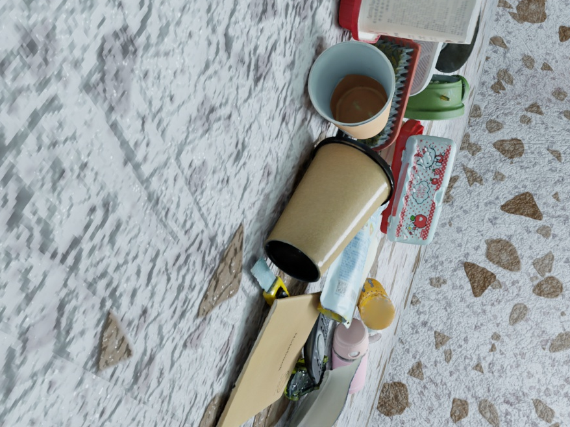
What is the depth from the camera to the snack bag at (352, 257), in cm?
74.9
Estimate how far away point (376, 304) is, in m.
1.020
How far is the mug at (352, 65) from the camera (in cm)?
58.9
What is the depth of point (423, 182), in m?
0.938
